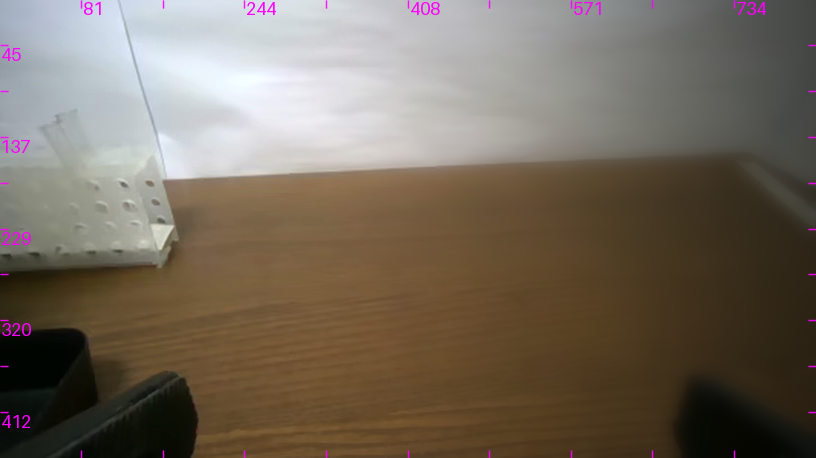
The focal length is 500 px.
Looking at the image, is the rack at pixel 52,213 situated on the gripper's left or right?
left
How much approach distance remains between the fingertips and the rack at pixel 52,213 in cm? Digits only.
29.6
